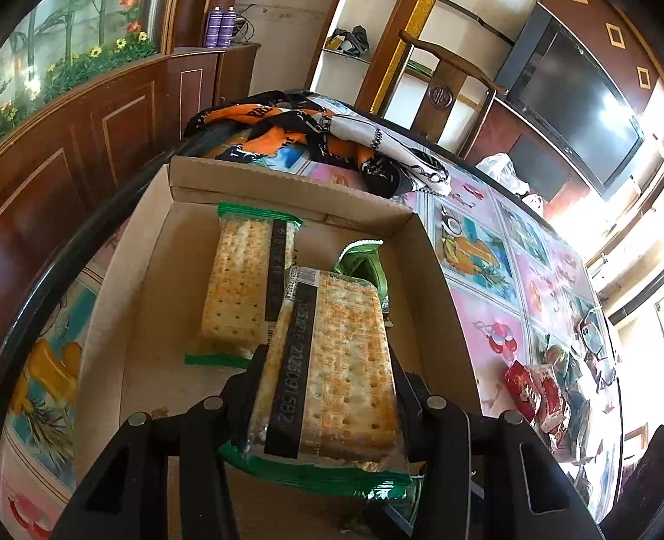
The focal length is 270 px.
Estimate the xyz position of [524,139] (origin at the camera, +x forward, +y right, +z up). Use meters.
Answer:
(1.124, 1.135, 0.780)

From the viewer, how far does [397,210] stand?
0.213 meters

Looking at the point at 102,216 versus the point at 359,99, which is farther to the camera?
the point at 359,99

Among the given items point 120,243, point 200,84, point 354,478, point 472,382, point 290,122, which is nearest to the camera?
point 354,478

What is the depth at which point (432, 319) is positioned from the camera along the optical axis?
18.0 centimetres

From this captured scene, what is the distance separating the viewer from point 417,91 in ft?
3.715

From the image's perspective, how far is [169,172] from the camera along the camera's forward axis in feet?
0.519

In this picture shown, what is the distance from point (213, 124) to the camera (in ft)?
0.907

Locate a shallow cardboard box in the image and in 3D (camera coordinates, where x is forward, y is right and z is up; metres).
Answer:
(435,271), at (0.188, 0.077, -0.001)

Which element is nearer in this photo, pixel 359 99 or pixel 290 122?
pixel 290 122

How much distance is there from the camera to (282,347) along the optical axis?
0.286 ft

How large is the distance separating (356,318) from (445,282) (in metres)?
0.101

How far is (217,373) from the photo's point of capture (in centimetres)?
12.6

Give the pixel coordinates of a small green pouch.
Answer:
(361,263)

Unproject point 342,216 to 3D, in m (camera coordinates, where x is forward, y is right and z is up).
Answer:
(0.213, 0.008, 0.043)

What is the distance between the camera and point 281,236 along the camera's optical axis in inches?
6.53

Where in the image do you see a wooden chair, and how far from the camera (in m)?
[448, 84], 0.744 m

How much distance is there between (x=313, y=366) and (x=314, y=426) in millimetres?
22

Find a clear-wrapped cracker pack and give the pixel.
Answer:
[340, 371]

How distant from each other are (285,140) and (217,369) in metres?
0.257

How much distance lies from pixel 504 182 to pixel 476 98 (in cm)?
49.1

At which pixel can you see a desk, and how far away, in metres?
[491,293], 0.253 metres
